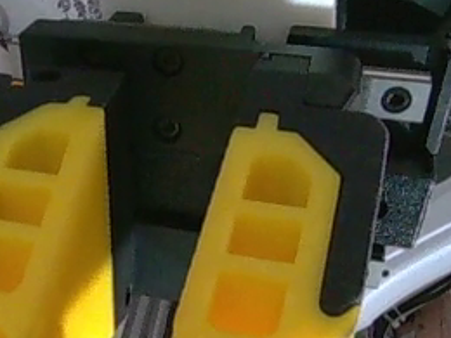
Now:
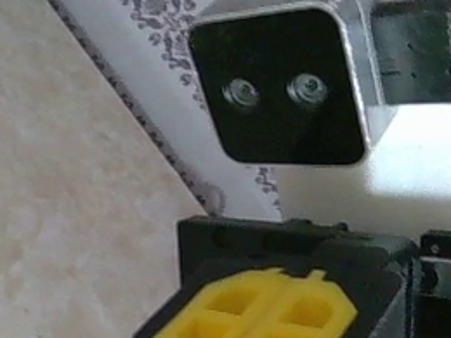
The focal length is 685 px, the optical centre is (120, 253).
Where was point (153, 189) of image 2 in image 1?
out of view
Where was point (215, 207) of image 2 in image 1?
[0, 25]
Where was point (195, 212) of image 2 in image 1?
out of view
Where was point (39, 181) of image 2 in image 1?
out of view
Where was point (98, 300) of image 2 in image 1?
out of view
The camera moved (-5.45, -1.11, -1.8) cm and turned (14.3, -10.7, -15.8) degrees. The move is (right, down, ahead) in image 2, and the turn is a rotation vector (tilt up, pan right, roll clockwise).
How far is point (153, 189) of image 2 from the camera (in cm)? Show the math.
Same point in image 1: out of view, so can't triangulate
Estimated depth ≈ 68.7 cm
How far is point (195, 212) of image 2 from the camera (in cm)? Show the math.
Same point in image 1: out of view, so can't triangulate
Estimated depth ≈ 71.8 cm
